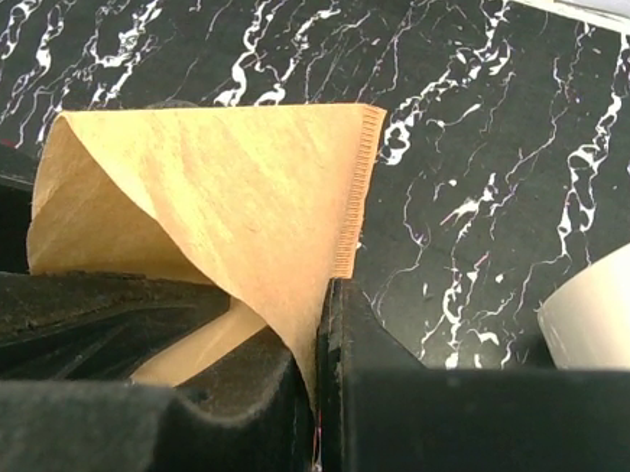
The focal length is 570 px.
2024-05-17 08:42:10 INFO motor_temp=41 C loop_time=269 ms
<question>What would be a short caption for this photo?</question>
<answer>Gripper holding a tan paper filter</answer>
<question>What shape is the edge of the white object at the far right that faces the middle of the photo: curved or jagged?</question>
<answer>Curved</answer>
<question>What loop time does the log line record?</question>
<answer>269 ms</answer>
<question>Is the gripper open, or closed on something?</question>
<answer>Closed on something</answer>
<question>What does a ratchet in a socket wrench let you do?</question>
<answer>It lets you keep turning a fastener in one direction without taking the wrench off between strokes.</answer>
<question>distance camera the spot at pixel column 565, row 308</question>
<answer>Approx. 0.274 m</answer>
